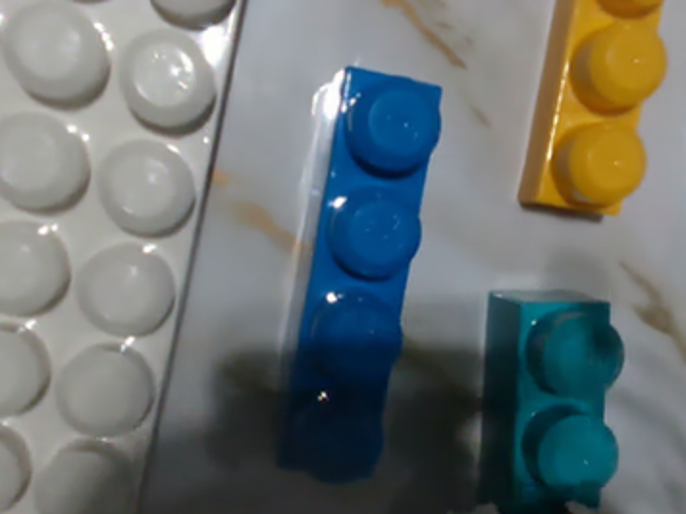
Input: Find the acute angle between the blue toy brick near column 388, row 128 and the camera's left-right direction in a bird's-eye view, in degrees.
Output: 79
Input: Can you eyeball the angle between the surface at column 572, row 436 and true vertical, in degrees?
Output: 74
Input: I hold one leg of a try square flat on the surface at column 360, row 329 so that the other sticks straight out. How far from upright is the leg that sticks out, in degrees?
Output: 6
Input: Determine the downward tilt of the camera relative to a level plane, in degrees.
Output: 81
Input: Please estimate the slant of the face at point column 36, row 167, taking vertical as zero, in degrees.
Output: 85
